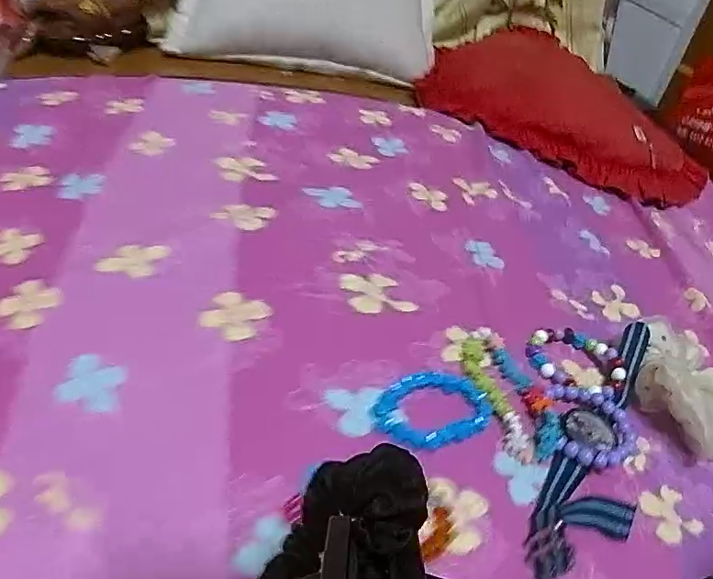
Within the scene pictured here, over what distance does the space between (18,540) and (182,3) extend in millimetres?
784

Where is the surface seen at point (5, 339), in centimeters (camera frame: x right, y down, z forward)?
(-19.7, 1.9, 27.5)

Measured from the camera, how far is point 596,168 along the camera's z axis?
647mm

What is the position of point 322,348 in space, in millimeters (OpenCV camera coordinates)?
(-20, 34, 326)

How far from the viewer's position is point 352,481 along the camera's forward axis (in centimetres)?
12.0

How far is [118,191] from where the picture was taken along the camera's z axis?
15.92 inches

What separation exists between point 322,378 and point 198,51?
637 mm

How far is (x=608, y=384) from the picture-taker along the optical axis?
1.200 feet

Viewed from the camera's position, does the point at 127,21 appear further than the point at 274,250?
Yes

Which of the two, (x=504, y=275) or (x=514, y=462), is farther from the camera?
(x=504, y=275)

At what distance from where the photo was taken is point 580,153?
2.153ft

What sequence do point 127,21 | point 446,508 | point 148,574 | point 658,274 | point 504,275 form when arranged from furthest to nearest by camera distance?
point 127,21
point 658,274
point 504,275
point 446,508
point 148,574

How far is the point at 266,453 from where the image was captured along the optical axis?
0.861ft

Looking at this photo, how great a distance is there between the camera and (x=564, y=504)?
26.8cm

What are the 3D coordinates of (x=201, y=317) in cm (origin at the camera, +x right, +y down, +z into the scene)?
(-9.0, 1.5, 32.2)

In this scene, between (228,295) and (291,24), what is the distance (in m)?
0.580

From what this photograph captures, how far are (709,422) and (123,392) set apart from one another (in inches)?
14.36

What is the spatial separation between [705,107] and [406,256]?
1119 mm

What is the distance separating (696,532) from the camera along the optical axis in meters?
0.283

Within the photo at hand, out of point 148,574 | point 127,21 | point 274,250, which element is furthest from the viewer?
point 127,21

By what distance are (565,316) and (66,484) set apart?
1.170ft

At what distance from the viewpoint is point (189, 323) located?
0.317 meters

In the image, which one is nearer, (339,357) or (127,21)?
(339,357)
